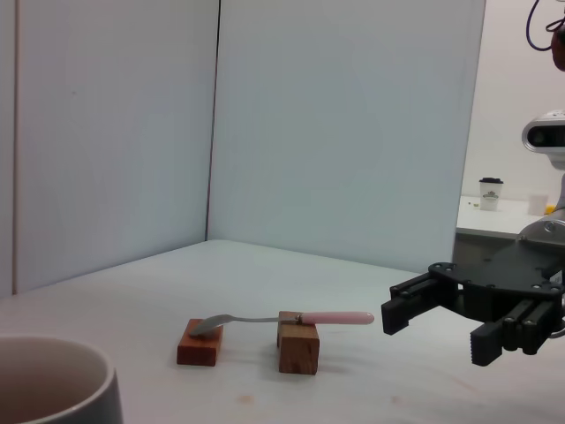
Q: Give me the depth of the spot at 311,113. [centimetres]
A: roughly 83.8 centimeters
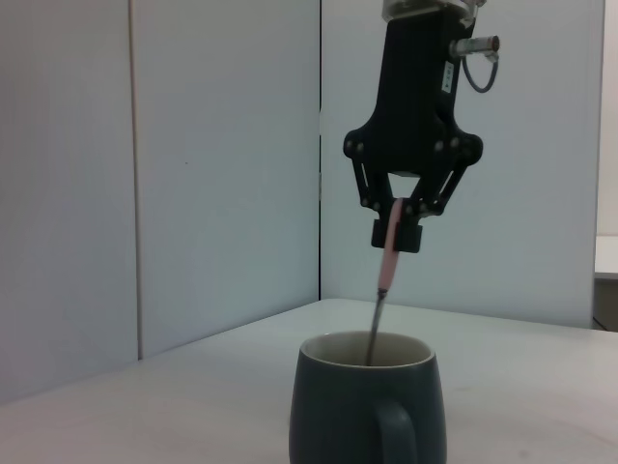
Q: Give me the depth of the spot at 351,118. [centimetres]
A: roughly 92.4 centimeters
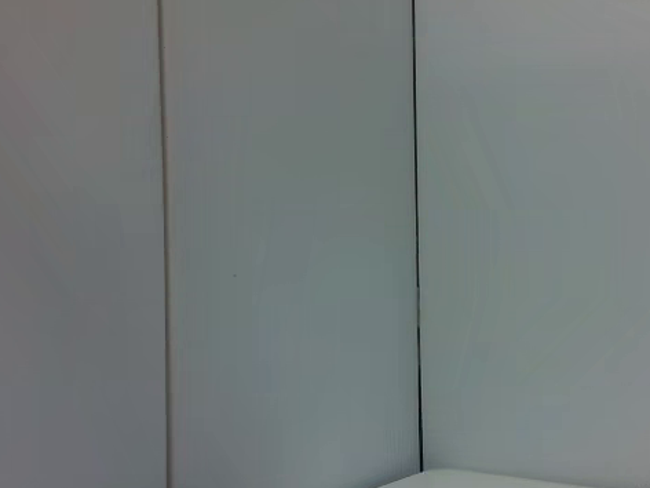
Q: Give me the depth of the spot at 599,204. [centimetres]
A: roughly 85.4 centimeters
